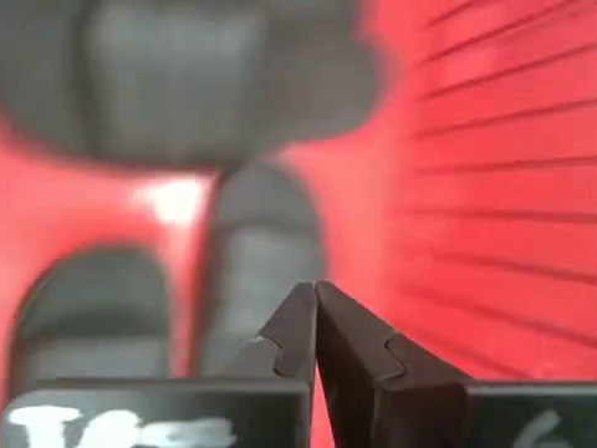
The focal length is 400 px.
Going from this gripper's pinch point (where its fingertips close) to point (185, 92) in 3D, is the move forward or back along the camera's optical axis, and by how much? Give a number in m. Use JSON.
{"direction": "forward", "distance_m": 0.087}

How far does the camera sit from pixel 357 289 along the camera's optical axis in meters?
0.35

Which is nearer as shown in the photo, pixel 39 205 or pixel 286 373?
pixel 286 373

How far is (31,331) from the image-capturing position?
0.742 ft

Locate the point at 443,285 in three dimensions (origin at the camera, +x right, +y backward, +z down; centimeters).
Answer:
(10.7, -30.7, 4.6)

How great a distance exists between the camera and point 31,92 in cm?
18.3

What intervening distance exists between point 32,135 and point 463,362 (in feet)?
0.97

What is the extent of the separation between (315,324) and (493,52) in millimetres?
283

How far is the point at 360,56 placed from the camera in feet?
0.98

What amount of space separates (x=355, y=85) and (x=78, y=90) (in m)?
0.19

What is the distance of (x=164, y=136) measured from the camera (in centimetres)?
20.8

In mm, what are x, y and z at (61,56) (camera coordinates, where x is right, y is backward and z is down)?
(-110, -182, -78)

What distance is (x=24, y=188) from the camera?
0.768 feet

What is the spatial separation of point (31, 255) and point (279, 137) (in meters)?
0.18

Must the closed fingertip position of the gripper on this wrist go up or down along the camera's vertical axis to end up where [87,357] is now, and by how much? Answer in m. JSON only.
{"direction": "down", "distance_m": 0.058}

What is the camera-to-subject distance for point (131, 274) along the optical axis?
9.82 inches

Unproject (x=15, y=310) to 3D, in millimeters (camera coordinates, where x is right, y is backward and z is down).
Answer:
(-173, -237, 53)

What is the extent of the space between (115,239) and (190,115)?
0.11 m

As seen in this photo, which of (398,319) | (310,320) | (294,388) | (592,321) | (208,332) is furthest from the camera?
(398,319)

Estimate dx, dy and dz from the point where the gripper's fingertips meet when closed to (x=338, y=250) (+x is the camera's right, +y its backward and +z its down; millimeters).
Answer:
(28, -228, 3)

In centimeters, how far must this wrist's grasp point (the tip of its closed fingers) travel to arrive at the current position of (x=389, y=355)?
4.4

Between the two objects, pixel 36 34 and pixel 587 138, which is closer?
pixel 36 34

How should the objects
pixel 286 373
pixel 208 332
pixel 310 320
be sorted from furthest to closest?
pixel 208 332 > pixel 310 320 > pixel 286 373

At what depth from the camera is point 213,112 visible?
0.688 ft

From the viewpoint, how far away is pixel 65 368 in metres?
0.22

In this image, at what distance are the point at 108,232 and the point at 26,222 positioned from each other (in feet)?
0.15

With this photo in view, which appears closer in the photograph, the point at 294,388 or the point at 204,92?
the point at 294,388
